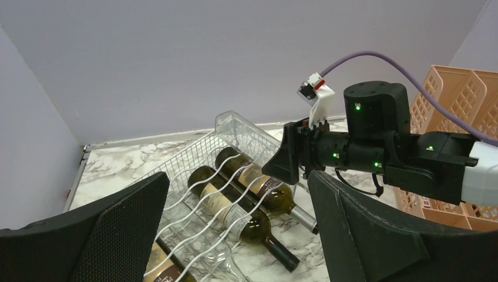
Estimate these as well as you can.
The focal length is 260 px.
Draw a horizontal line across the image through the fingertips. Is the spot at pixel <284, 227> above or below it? below
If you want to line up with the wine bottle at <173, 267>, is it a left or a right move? left
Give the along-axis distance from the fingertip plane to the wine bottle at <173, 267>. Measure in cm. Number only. 3.6
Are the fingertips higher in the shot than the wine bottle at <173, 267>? yes
